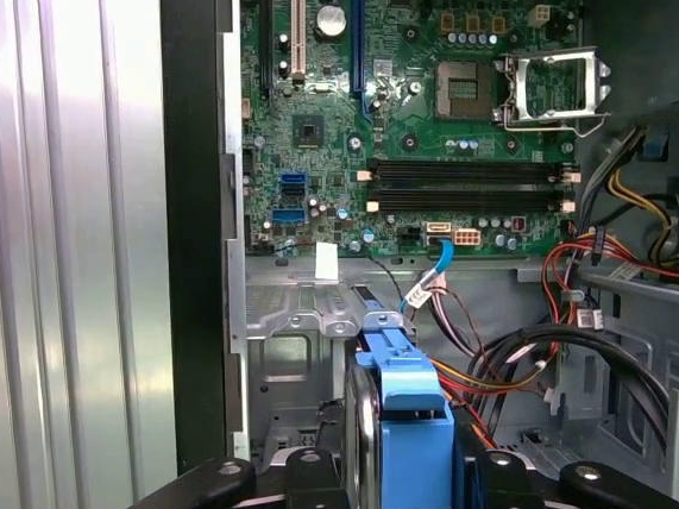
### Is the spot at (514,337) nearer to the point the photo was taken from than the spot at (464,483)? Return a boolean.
false

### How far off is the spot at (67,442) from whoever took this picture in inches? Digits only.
13.5

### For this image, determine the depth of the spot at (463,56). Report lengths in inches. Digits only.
12.8

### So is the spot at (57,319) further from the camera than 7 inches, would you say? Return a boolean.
true

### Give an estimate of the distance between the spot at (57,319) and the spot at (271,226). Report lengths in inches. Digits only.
6.6

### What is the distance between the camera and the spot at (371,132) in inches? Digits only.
12.8

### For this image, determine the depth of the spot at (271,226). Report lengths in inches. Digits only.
12.7

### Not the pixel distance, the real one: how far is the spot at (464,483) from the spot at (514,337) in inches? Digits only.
8.3

